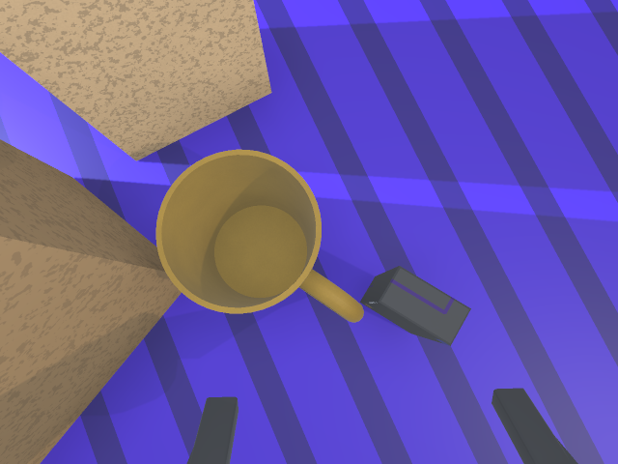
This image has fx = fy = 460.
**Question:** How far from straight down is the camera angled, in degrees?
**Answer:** 9

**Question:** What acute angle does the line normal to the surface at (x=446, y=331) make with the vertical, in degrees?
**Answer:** 0

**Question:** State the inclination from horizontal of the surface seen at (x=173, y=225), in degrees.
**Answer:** 88

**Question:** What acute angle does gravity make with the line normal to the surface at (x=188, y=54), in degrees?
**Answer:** 90

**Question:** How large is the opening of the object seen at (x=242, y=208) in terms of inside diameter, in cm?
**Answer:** 7

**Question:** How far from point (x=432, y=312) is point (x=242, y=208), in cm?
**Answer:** 14

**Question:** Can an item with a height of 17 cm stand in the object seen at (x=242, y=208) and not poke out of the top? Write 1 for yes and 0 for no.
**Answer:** 0

